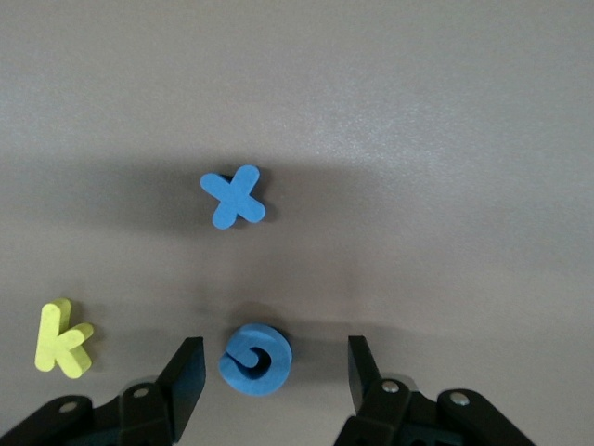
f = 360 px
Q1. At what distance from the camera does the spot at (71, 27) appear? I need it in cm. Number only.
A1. 14.8

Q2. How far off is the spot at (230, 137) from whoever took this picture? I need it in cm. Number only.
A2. 15.3

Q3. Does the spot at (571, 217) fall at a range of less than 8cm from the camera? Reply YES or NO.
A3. NO

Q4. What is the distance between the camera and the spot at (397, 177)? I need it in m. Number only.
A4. 0.153

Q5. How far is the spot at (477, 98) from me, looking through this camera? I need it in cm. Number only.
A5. 14.8

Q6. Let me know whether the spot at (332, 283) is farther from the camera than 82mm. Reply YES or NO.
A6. YES

